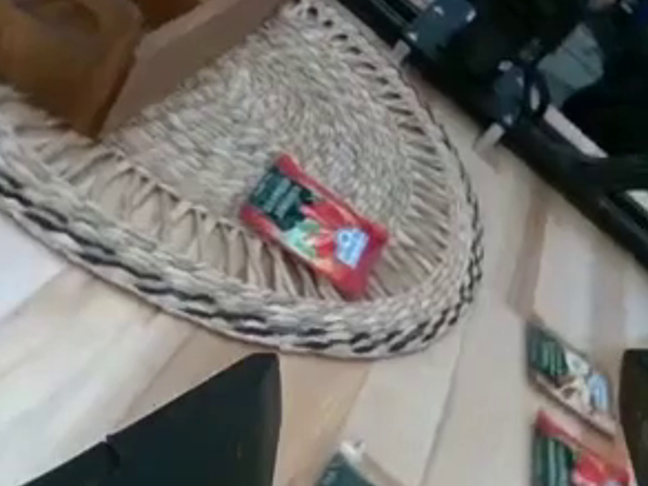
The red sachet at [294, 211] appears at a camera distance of three hundred eighty-one millimetres.
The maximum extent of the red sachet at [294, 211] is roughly seventy-five millimetres.
